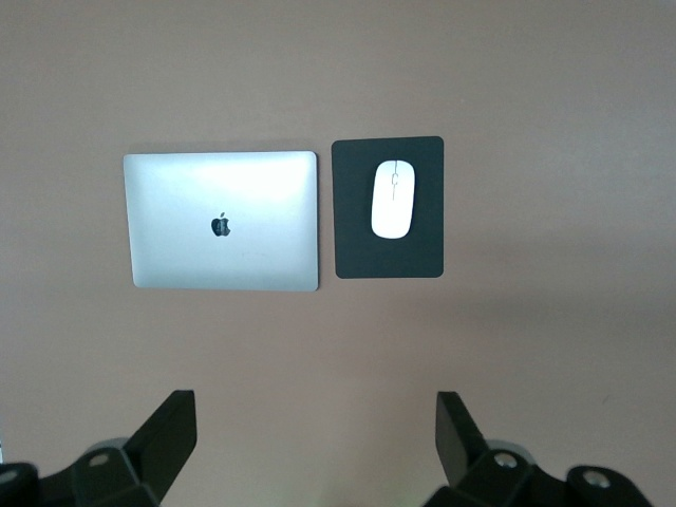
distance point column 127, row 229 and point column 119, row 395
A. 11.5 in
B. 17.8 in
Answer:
A. 11.5 in
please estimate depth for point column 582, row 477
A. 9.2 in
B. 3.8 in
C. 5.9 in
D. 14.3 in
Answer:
B. 3.8 in
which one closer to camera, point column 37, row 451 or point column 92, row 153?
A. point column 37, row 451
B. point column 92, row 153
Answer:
B. point column 92, row 153
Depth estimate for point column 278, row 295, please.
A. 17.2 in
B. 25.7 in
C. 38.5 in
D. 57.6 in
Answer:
B. 25.7 in
